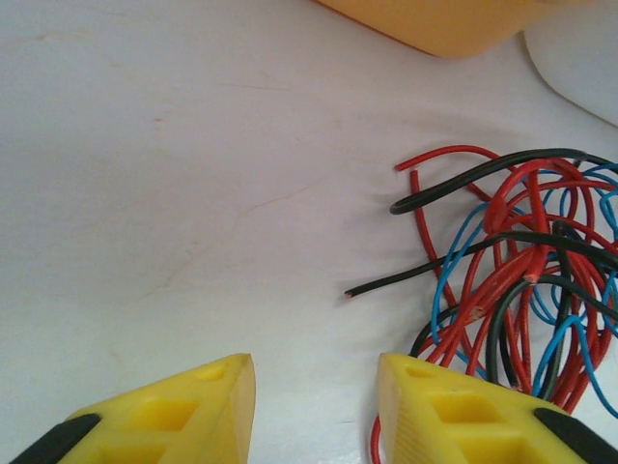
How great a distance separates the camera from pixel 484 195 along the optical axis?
0.605ft

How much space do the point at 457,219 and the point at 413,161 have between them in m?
0.035

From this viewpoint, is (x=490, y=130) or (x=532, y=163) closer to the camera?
(x=532, y=163)

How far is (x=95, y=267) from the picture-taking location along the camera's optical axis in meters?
0.118

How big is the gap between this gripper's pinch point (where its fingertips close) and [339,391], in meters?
0.057

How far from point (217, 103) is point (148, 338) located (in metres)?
0.086

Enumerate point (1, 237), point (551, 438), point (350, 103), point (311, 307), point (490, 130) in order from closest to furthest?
point (551, 438), point (1, 237), point (311, 307), point (350, 103), point (490, 130)

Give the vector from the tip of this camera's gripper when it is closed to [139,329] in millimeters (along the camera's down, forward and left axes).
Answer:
(-4, 27, 56)

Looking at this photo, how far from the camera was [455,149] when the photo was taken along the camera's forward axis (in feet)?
0.594

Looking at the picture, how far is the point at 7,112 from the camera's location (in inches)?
4.53

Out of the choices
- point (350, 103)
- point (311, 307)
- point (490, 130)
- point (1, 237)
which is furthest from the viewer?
point (490, 130)

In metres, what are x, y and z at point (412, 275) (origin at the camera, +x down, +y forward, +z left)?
(0.019, 0.162, -0.044)

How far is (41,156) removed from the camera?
0.383 ft

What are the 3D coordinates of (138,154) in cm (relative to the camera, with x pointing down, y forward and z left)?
(-2.6, 12.8, 5.8)

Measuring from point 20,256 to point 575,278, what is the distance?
201 millimetres

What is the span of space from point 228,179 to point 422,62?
11.5 cm

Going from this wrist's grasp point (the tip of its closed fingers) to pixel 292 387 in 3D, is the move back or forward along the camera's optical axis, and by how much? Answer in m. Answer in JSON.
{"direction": "forward", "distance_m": 0.044}

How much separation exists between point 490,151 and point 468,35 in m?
0.056

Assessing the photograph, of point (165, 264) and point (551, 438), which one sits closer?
point (551, 438)

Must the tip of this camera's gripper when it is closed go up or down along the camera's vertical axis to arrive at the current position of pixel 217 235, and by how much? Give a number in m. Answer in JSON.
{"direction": "up", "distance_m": 0.033}

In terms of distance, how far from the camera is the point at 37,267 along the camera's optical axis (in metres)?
0.112

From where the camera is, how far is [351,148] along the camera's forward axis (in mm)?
161

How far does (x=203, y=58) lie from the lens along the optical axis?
0.464ft

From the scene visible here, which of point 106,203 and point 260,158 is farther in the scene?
point 260,158

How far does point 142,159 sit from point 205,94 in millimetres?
34

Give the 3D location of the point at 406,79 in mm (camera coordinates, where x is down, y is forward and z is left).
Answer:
(-71, 178, -45)

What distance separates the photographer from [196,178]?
0.441 feet
